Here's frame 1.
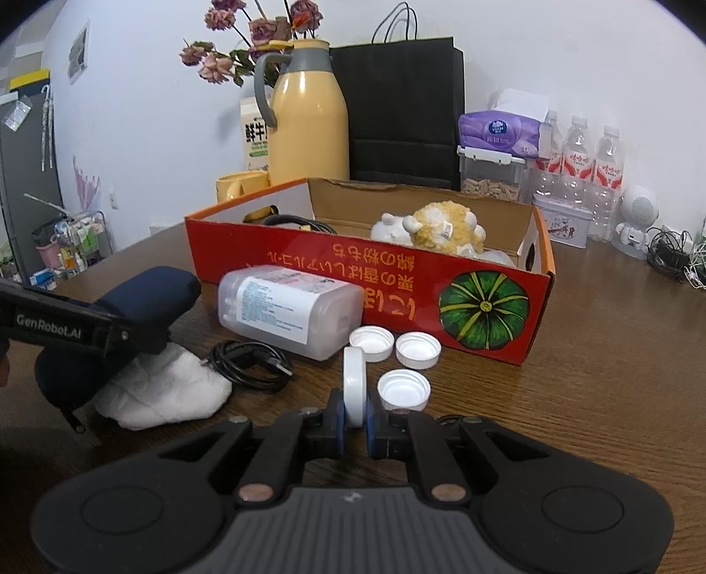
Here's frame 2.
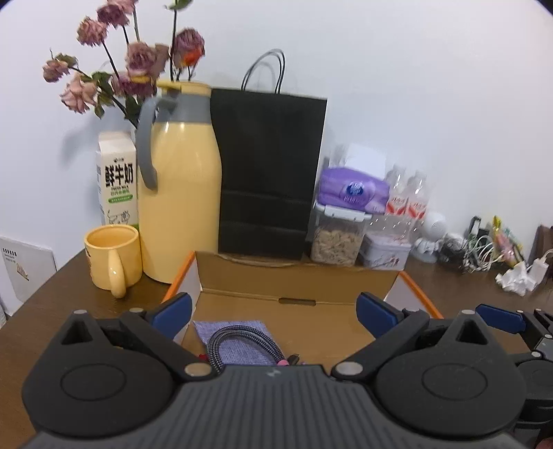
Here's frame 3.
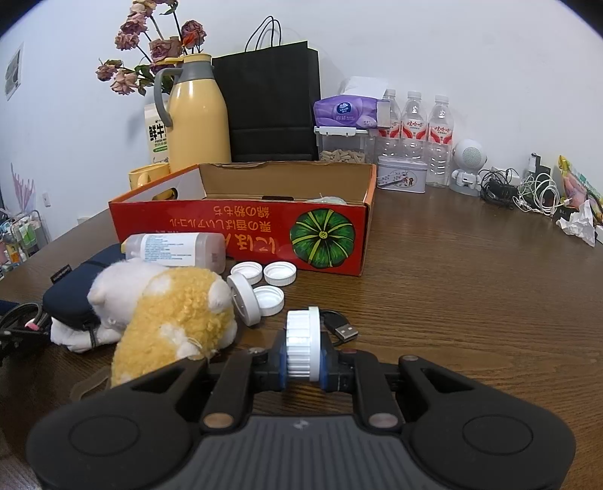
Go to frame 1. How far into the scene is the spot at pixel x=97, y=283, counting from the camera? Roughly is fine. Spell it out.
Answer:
Fourteen inches.
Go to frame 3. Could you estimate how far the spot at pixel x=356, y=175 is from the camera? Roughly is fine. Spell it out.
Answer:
Seventeen inches.
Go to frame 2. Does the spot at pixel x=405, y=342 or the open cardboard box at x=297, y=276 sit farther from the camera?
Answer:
The open cardboard box at x=297, y=276.
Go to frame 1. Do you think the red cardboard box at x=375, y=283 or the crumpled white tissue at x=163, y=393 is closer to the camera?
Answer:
The crumpled white tissue.
